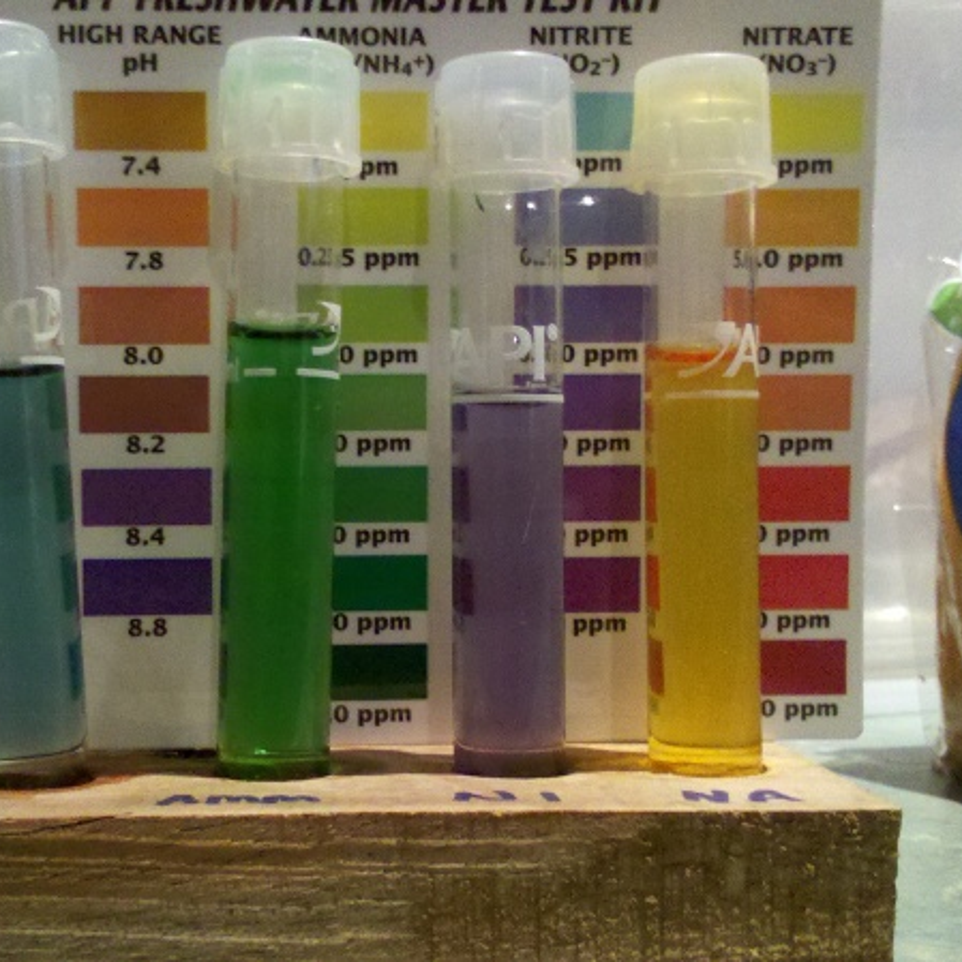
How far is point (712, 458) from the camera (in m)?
0.157
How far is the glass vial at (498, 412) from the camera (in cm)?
16.5
